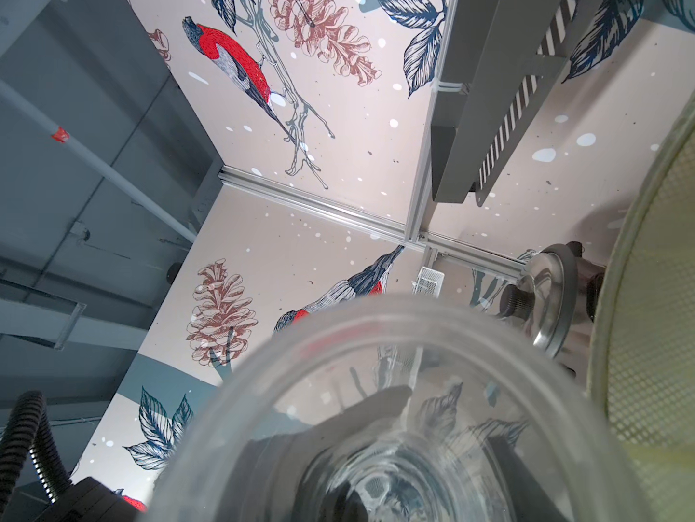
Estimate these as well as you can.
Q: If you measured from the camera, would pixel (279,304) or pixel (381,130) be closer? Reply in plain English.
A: Between pixel (279,304) and pixel (381,130), the one closer to the camera is pixel (381,130).
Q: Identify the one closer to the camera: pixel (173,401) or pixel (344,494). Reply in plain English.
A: Out of pixel (173,401) and pixel (344,494), closest to the camera is pixel (344,494).
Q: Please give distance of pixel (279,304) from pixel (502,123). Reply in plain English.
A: The straight-line distance between pixel (279,304) and pixel (502,123) is 26.3 in.
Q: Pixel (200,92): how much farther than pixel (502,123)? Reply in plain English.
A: The camera's distance to pixel (200,92) is greater than its distance to pixel (502,123) by 16.8 in.
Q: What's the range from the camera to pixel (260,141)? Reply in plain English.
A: The distance from the camera to pixel (260,141) is 30.2 in.
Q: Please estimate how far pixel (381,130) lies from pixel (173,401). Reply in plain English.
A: A straight line from pixel (381,130) to pixel (173,401) would be 28.0 in long.
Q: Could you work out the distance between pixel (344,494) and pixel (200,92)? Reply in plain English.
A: Going straight from pixel (344,494) to pixel (200,92) covers 29.2 in.
